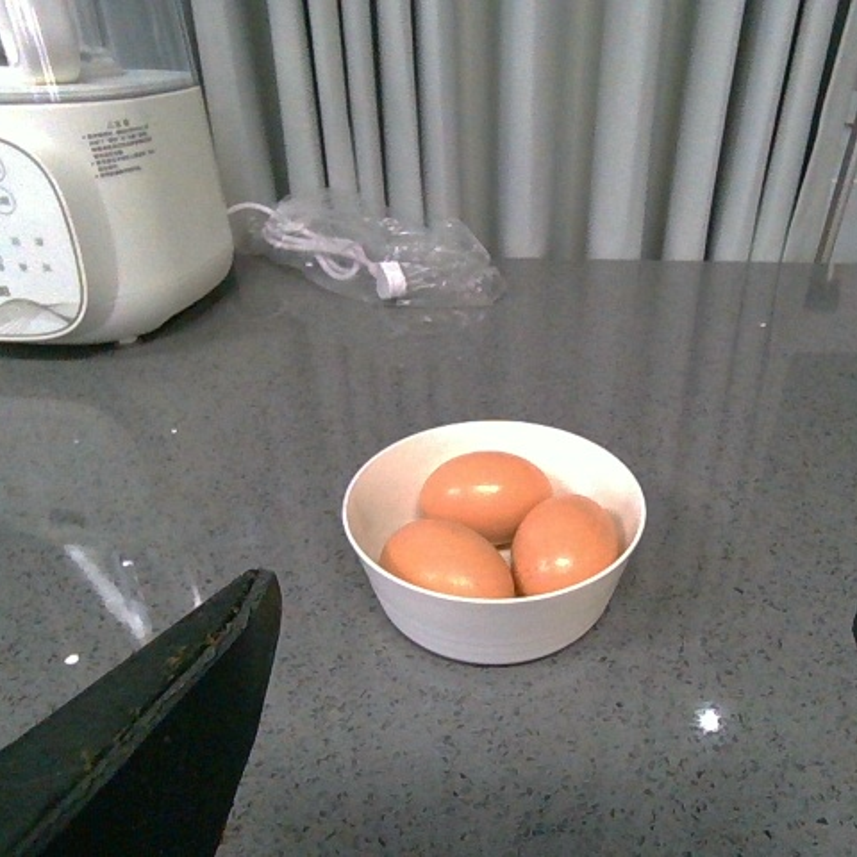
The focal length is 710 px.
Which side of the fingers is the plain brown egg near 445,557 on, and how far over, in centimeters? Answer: left 2.8 cm
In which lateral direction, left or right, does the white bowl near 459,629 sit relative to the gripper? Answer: left
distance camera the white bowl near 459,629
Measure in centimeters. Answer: 24.8 cm
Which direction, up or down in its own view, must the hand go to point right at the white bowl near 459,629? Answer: down
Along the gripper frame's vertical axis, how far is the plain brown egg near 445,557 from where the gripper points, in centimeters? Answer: down 9.8 cm
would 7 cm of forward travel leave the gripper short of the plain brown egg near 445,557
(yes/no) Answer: yes
